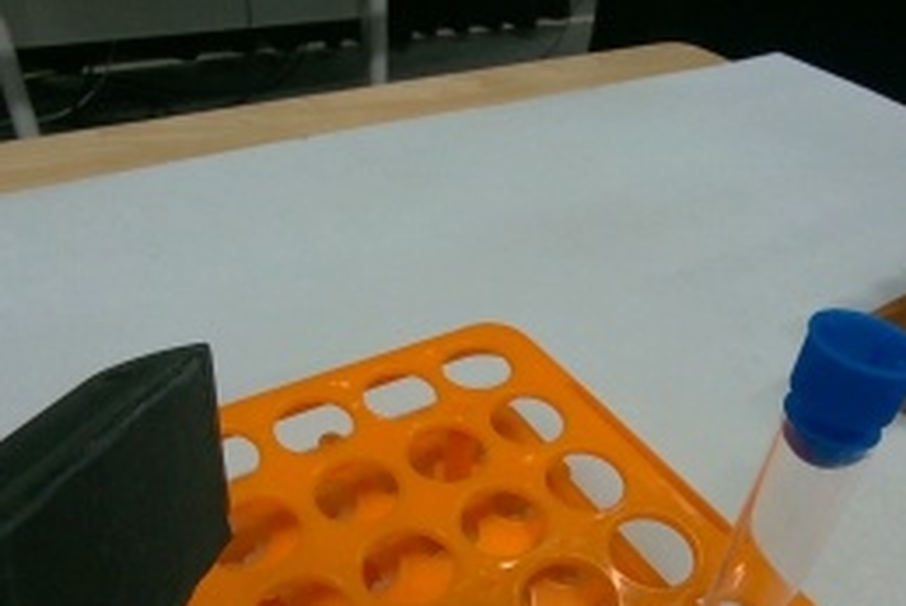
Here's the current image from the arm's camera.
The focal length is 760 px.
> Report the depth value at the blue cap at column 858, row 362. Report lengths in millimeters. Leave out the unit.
104
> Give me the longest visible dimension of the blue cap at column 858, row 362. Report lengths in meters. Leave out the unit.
0.023
